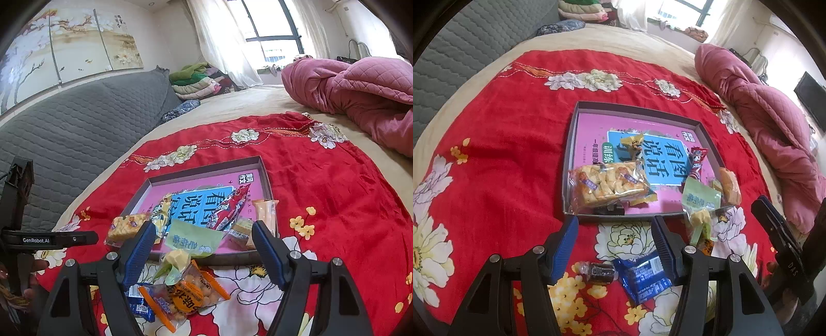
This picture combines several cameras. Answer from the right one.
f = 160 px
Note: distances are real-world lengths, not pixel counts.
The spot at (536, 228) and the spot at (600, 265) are 87 millimetres apart.
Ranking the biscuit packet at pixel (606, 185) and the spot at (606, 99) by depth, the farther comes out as the spot at (606, 99).
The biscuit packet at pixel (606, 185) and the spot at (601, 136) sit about 134 millimetres from each other.
